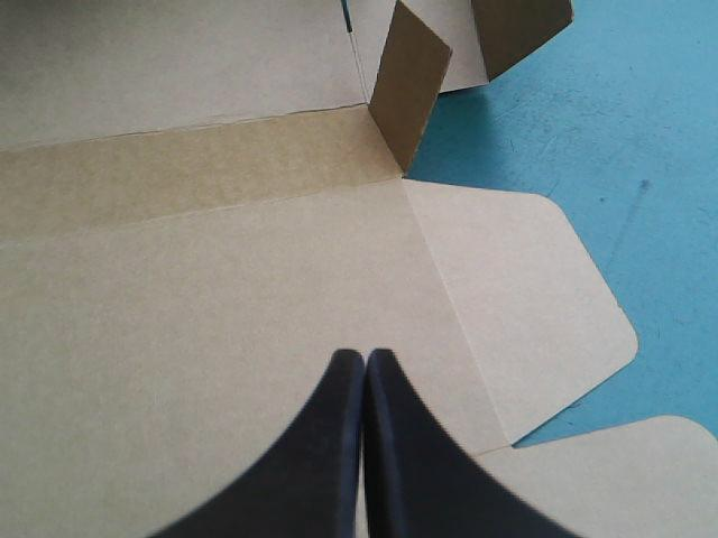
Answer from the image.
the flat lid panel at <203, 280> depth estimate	323 mm.
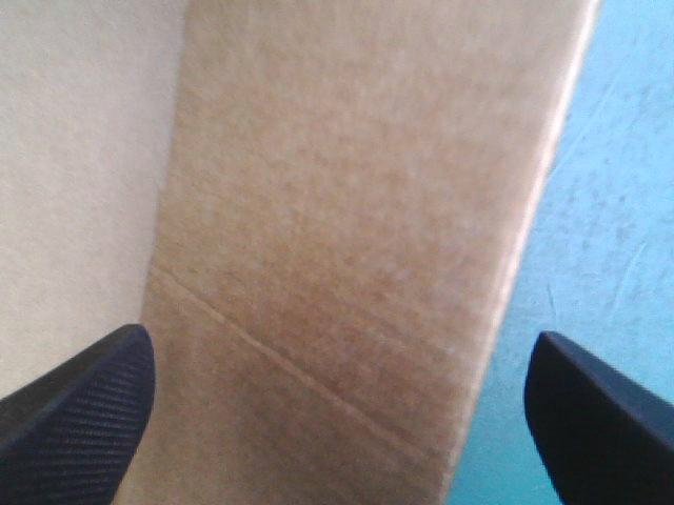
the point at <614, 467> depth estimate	88 mm.
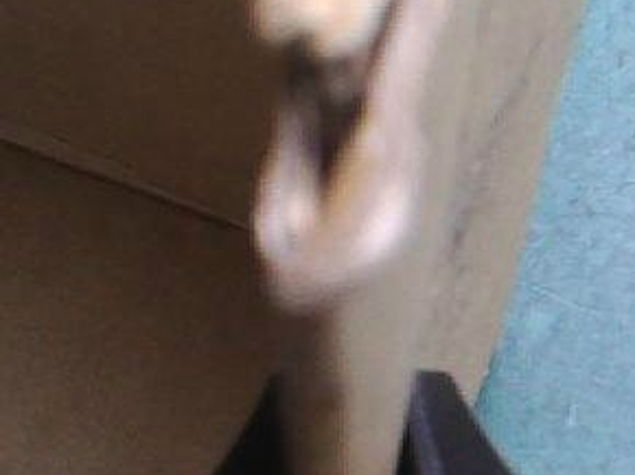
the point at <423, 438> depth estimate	102 mm.
